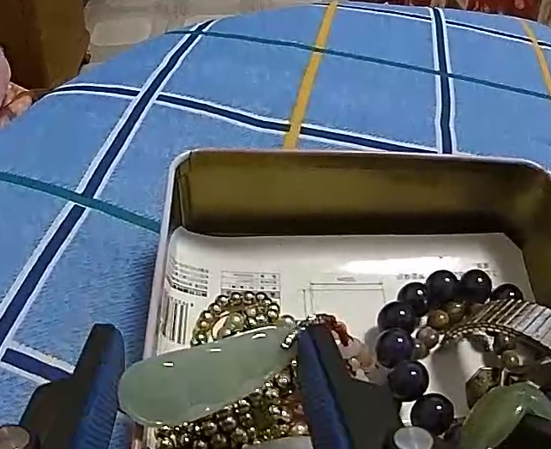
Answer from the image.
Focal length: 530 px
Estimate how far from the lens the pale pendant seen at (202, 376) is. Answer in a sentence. In this image, the depth of the pale pendant seen at (202, 376) is roughly 11.3 cm.
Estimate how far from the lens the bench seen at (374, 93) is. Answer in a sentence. In this image, the depth of the bench seen at (374, 93) is roughly 28.7 cm.
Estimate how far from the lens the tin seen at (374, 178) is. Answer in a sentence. In this image, the depth of the tin seen at (374, 178) is roughly 19.8 cm.
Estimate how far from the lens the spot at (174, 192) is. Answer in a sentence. In this image, the depth of the spot at (174, 192) is roughly 17.6 cm.
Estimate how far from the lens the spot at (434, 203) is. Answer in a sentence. In this image, the depth of the spot at (434, 203) is roughly 20.8 cm.
